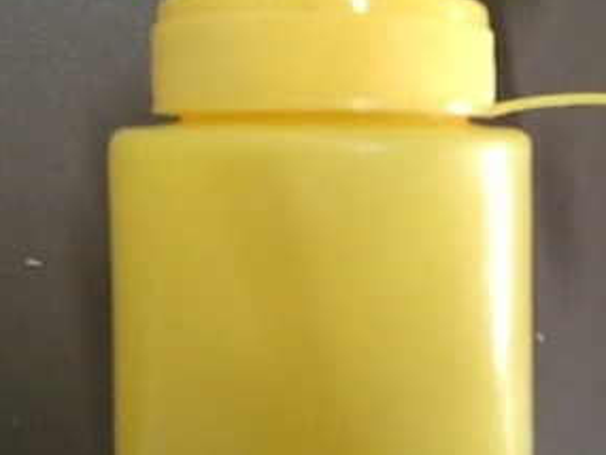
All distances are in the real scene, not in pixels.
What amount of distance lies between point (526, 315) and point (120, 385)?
44mm

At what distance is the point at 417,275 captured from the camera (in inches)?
3.12

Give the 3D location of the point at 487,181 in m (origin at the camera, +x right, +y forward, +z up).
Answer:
(0.019, 0.082, 0.005)

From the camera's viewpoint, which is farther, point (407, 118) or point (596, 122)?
point (596, 122)

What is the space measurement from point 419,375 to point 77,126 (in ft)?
0.303

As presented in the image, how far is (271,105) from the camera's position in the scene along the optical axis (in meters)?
0.081

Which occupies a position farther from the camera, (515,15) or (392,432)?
(515,15)

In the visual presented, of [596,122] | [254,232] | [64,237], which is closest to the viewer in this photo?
[254,232]

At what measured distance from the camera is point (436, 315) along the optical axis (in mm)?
80

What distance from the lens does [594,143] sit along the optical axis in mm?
182

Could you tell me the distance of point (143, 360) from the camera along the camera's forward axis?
84 millimetres

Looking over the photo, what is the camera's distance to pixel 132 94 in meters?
0.152

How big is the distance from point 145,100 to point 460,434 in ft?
0.308

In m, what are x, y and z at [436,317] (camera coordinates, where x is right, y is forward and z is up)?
(0.013, 0.080, -0.009)

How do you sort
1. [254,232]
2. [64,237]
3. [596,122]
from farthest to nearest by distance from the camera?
[596,122]
[64,237]
[254,232]

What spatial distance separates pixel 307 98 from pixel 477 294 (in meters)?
0.026

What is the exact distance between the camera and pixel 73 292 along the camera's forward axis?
6.12 inches

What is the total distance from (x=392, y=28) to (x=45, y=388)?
10.6 centimetres

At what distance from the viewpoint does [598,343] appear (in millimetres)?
193

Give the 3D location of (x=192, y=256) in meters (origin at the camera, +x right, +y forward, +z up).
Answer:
(-0.010, 0.080, -0.003)

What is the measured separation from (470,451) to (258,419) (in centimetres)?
2.2

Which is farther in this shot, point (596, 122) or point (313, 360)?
point (596, 122)

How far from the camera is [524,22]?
0.563 ft
